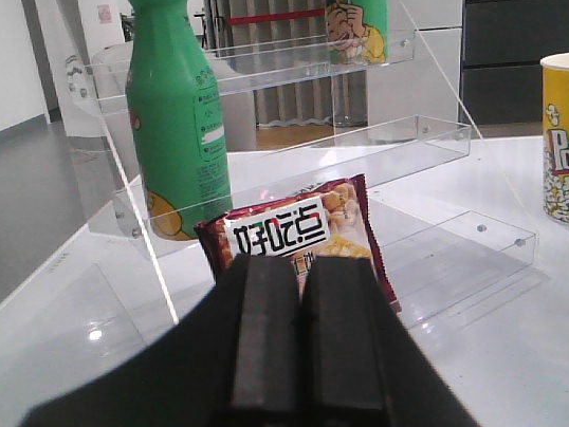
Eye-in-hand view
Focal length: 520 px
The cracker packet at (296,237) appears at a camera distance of 38 centimetres.
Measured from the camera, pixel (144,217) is 41 centimetres away.
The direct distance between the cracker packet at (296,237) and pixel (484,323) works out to 18 centimetres.
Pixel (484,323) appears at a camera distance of 43 centimetres.
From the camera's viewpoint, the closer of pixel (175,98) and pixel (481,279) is pixel (175,98).
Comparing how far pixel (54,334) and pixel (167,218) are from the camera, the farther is pixel (54,334).
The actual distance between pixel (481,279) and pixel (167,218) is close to 30 centimetres.
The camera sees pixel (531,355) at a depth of 39 centimetres.
